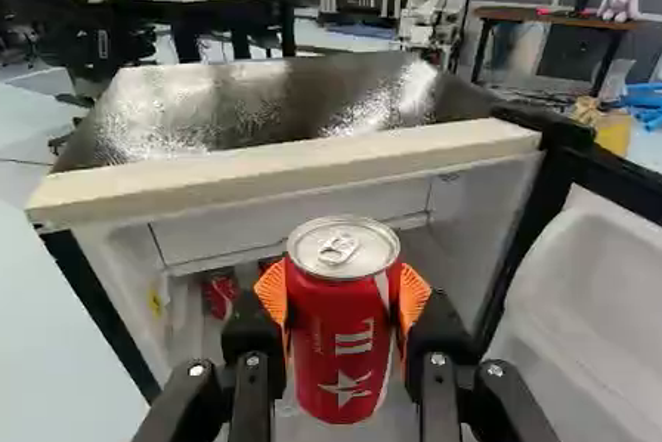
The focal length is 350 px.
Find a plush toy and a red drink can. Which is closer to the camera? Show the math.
Plush toy: at (619, 5), depth ~ 238.7 cm
Red drink can: at (345, 263), depth ~ 16.1 cm
Depths: 16.1 < 238.7
Closer to the camera: red drink can
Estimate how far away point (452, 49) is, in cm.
297.1
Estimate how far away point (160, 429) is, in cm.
10.3
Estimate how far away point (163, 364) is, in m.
0.37
